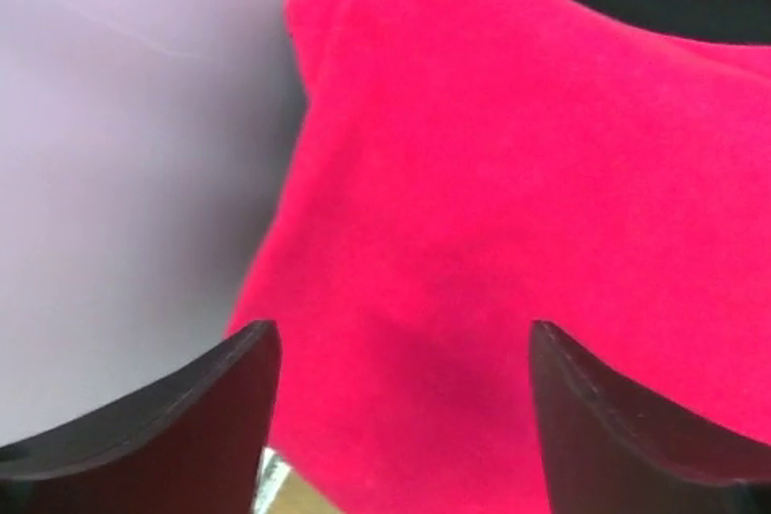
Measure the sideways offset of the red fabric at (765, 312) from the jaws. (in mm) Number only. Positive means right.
99
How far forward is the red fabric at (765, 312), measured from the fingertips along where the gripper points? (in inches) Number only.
0.7
